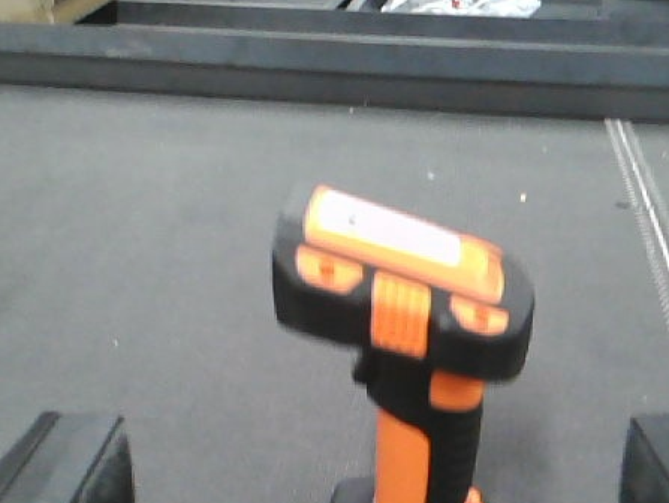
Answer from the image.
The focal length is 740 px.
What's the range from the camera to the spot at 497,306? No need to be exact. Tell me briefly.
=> Depth: 27 cm.
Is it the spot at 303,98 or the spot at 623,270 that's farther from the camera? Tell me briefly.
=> Looks like the spot at 303,98.
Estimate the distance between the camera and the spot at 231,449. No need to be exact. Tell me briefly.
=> About 42 cm from the camera.
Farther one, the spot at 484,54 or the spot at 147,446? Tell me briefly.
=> The spot at 484,54 is further.
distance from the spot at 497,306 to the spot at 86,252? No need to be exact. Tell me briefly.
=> Just about 44 cm.
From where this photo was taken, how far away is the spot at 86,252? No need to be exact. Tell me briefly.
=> Roughly 62 cm.
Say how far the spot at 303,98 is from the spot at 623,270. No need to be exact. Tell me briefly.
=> ~47 cm
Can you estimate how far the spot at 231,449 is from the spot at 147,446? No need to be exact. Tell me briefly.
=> That's roughly 5 cm.
